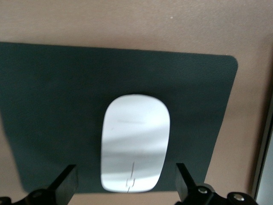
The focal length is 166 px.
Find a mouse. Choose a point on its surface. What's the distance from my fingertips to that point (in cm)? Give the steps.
Where the fingertips would meet: at (127, 166), depth ≈ 16.4 cm
Mouse: at (135, 143), depth ≈ 14.6 cm
Forward = object depth - fingertip depth = 14.6 - 16.4 = -1.8 cm
Right of the fingertips ≈ 0.8 cm
Down from the fingertips ≈ -2.8 cm
Straight-line distance = √(forward² + right² + down²) = √((-1.8)² + 0.8² + (-2.8)²) = 3.4 cm
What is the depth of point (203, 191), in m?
0.101
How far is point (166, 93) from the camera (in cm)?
15.2
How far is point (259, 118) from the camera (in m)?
0.170
